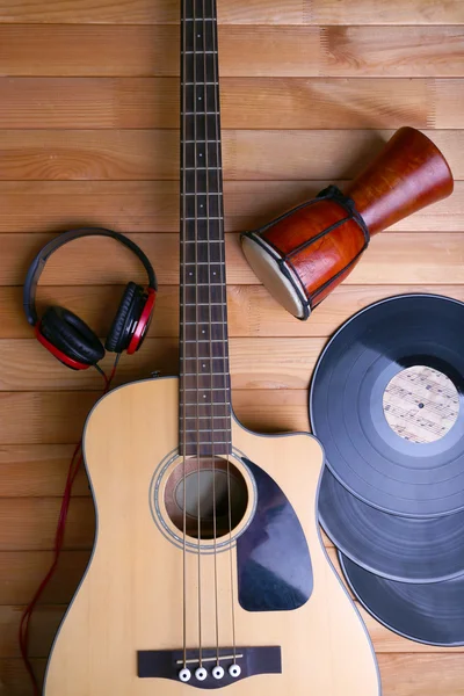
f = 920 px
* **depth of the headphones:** 1.2 metres
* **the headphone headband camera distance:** 1.3 metres
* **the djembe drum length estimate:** 0.3 metres
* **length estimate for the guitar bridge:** 0.2 metres
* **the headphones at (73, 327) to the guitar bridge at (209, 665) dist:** 0.5 metres
